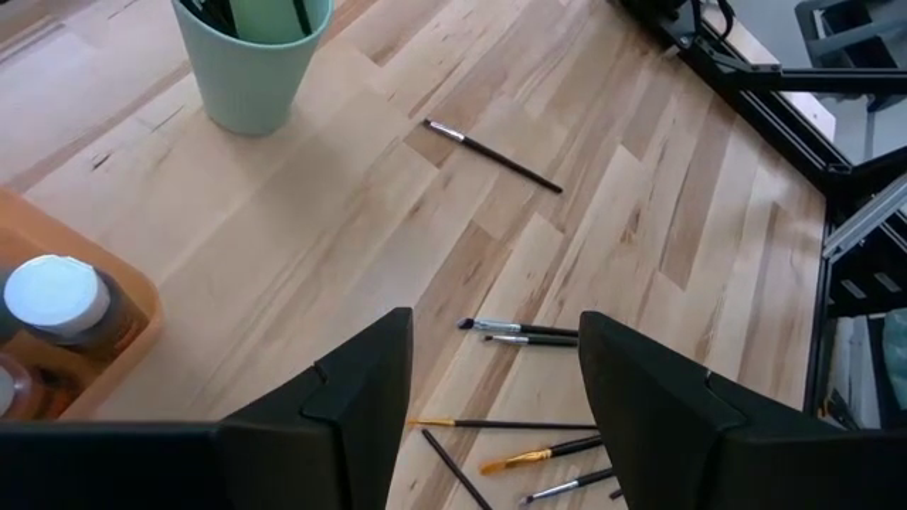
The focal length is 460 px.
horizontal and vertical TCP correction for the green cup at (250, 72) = 12.5 centimetres to the left, then 6.6 centimetres up
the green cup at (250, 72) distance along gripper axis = 17.5 centimetres
